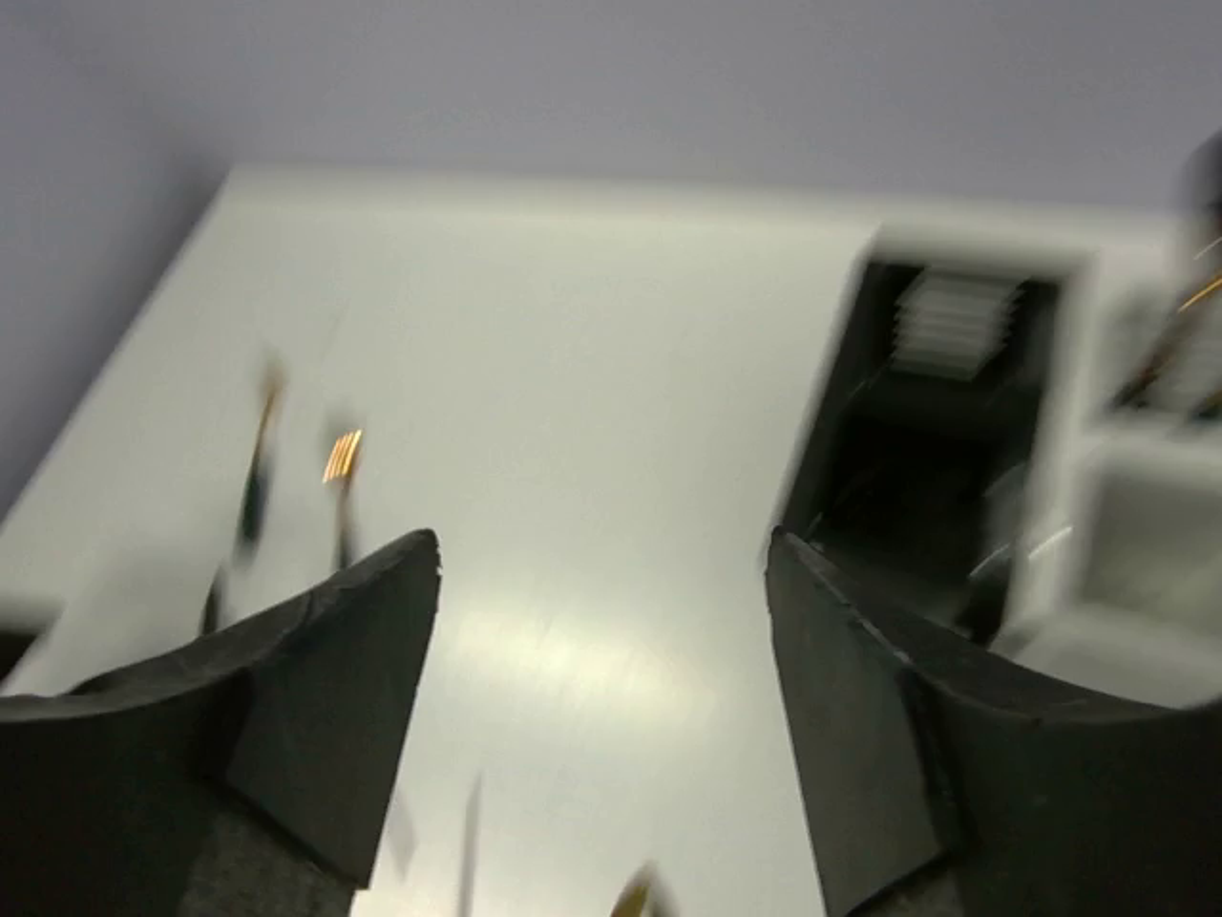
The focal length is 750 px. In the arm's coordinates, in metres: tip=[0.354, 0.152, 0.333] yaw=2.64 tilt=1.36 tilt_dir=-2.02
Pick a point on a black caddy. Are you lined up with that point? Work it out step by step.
Black caddy: pixel (917, 457)
Going straight down, the gripper lands at: (774, 740)
Offset right in the picture ≈ 0.097 m
Offset up in the picture ≈ 0.137 m
Picture right, in the arm's axes = (cos(yaw), sin(yaw)) = (cos(2.64), sin(2.64)) = (-0.877, 0.481)
Picture up, in the arm's axes = (-sin(yaw), cos(yaw)) = (-0.481, -0.877)
Move = offset right × picture right + offset up × picture up = 0.097 × (-0.877, 0.481) + 0.137 × (-0.481, -0.877) = (-0.151, -0.073) m
Goal = tip + move = (0.354, 0.152) + (-0.151, -0.073) = (0.203, 0.079) m
Distance to move = √((-0.151)² + (-0.073)²) = 0.168 m
Lined up (within 0.02 m)? 0.168 ≥ 0.02, so no
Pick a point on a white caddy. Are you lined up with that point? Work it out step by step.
White caddy: pixel (1146, 526)
Going straight down, the gripper lands at: (774, 740)
Offset right in the picture ≈ 0.196 m
Offset up in the picture ≈ 0.087 m
Picture right, in the arm's axes = (cos(yaw), sin(yaw)) = (cos(2.64), sin(2.64)) = (-0.877, 0.481)
Picture up, in the arm's axes = (-sin(yaw), cos(yaw)) = (-0.481, -0.877)
Move = offset right × picture right + offset up × picture up = 0.196 × (-0.877, 0.481) + 0.087 × (-0.481, -0.877) = (-0.214, 0.018) m
Goal = tip + move = (0.354, 0.152) + (-0.214, 0.018) = (0.140, 0.170) m
Distance to move = √((-0.214)² + 0.018²) = 0.215 m
Lined up (within 0.02 m)? 0.215 ≥ 0.02, so no
